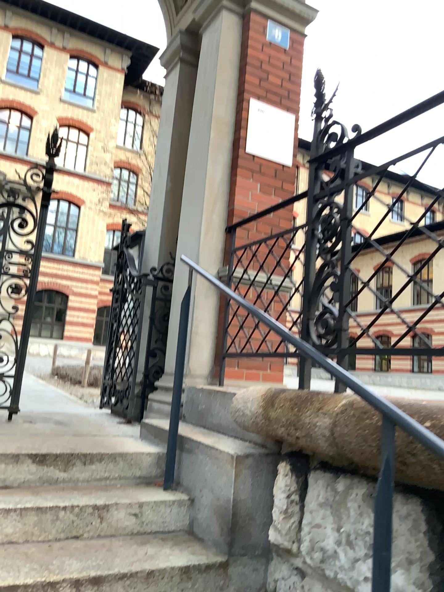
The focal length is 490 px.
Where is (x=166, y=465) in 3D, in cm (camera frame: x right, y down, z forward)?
(-28, 89, 249)

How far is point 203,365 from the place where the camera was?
127 inches

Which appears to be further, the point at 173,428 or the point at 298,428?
the point at 173,428

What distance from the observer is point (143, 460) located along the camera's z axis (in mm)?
2486

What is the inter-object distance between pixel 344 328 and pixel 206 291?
4.82 feet

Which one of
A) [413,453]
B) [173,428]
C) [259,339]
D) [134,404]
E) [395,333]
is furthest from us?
[134,404]

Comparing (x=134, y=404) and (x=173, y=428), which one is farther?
(x=134, y=404)

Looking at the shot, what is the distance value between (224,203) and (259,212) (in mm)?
692

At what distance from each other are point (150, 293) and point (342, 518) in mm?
2577

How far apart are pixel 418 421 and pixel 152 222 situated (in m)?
3.11

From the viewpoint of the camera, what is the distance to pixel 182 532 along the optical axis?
7.00ft

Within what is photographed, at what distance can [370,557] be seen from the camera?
1.39 meters

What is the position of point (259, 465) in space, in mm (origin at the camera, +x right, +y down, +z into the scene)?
(154, 713, 2000)

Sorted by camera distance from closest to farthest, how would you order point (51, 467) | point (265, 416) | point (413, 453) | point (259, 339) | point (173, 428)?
point (413, 453) → point (265, 416) → point (51, 467) → point (173, 428) → point (259, 339)

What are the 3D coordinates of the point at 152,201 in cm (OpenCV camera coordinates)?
(-59, -76, 423)

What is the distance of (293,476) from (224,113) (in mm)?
2642

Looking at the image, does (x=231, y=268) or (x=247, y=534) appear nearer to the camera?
(x=247, y=534)

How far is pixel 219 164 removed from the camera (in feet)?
11.5

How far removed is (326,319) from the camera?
2.02 m

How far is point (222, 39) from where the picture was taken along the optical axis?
12.1 ft

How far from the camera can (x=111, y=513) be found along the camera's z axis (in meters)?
2.03

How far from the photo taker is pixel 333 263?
2006 millimetres

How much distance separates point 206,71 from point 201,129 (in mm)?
493
